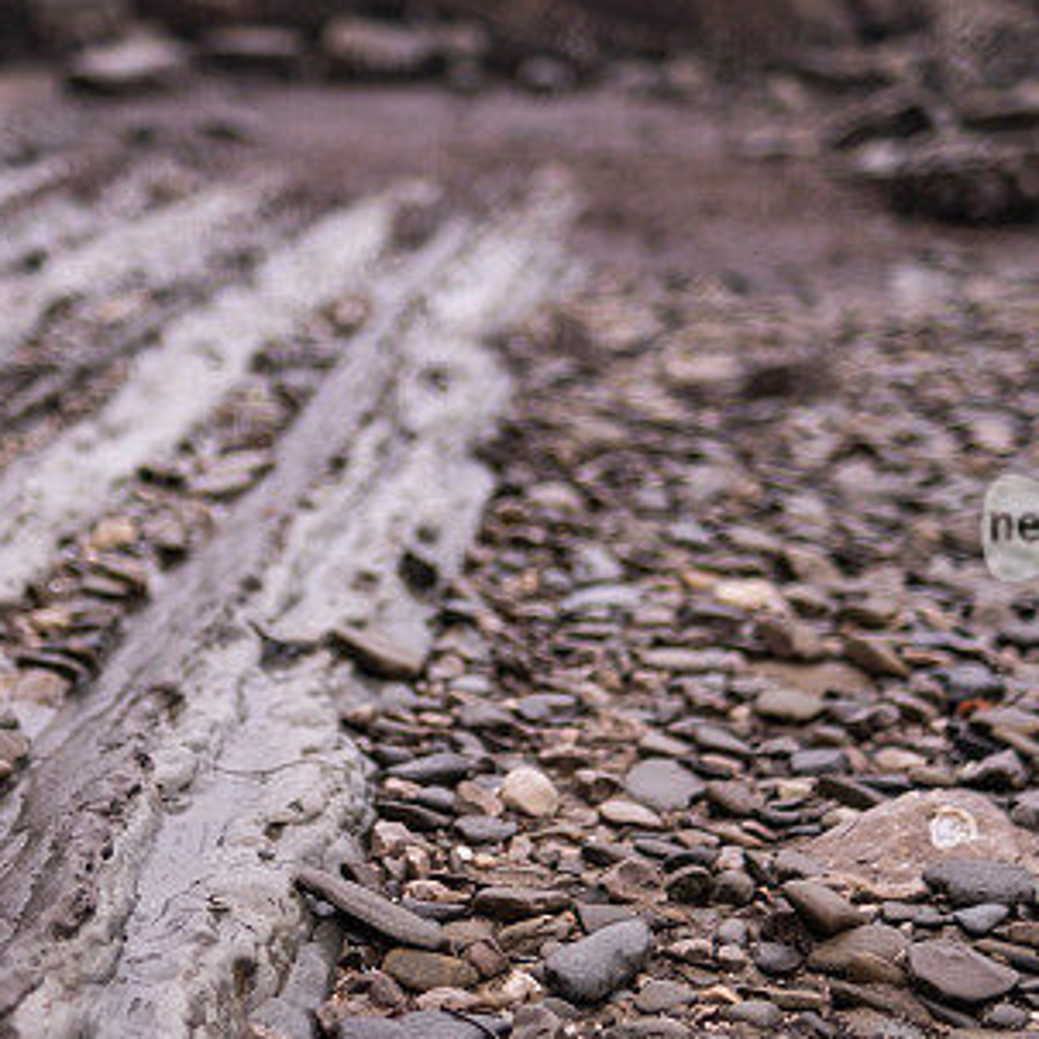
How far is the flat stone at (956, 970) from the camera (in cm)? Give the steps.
Opposite edges: (908, 947), (1012, 991)
Real size ≈ 19.4 cm
Size in the image = √((1012 - 908)² + (991 - 947)²) = 113 px
Focal length ≈ 1320 px
Depth = focal length × real size / size in the image = 1320 × 19.4 / 113 = 226.6 cm
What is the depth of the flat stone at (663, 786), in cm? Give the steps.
Opposite edges: (623, 786), (704, 786)
Real size ≈ 17.7 cm
Size in the image = 704 - 623 = 81 px
Depth = focal length × real size / size in the image = 1320 × 17.7 / 81 = 288.4 cm
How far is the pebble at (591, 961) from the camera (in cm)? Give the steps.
Opposite edges: (543, 982), (653, 935)
Real size ≈ 20.8 cm
Size in the image = √((653 - 543)² + (982 - 935)²) = 120 px
Depth = focal length × real size / size in the image = 1320 × 20.8 / 120 = 228.8 cm
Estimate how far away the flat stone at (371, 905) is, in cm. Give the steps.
Opposite edges: (295, 873), (446, 948)
Real size ≈ 30.8 cm
Size in the image = √((446 - 295)² + (948 - 873)²) = 169 px
Depth = focal length × real size / size in the image = 1320 × 30.8 / 169 = 240.6 cm
